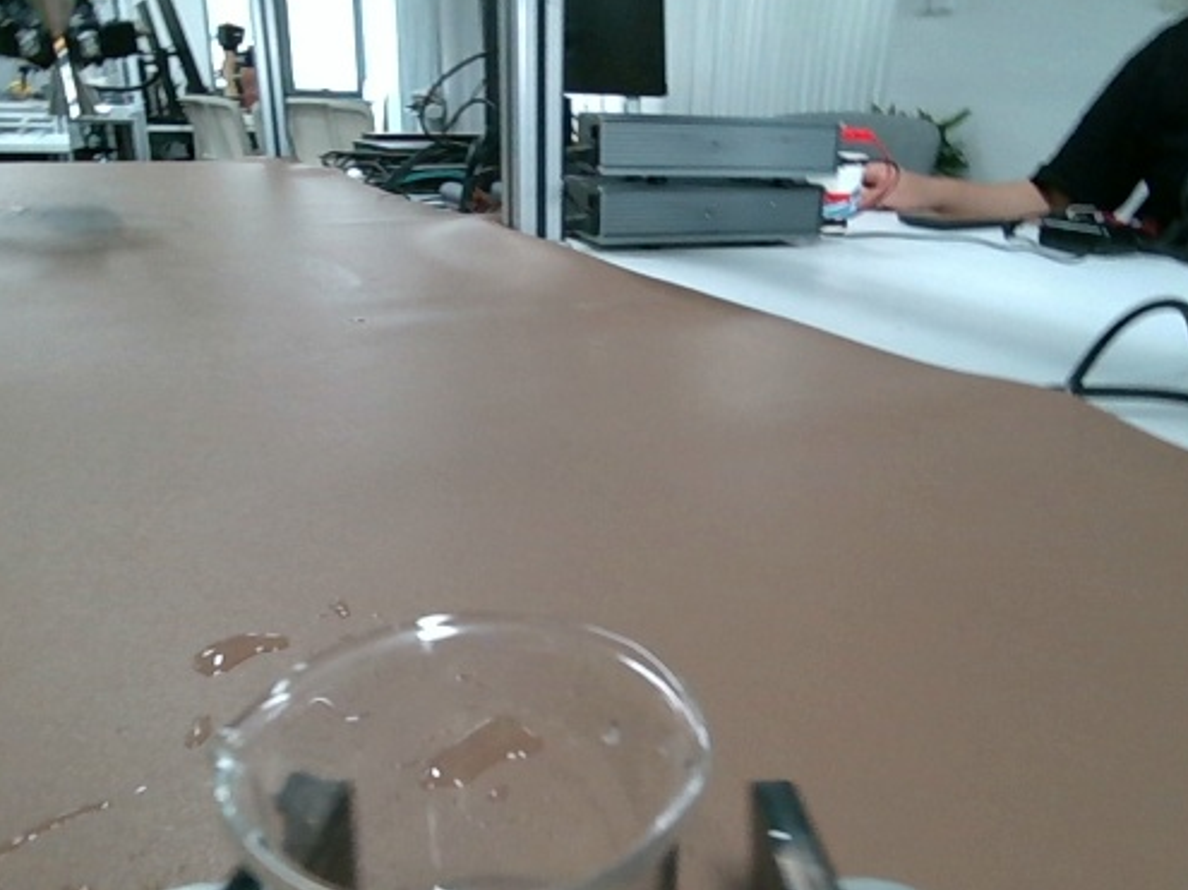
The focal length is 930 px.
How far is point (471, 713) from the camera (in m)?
0.191
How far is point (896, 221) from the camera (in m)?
1.183
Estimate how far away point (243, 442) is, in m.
0.352
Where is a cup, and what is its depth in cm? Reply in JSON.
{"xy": [459, 795], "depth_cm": 17.0}
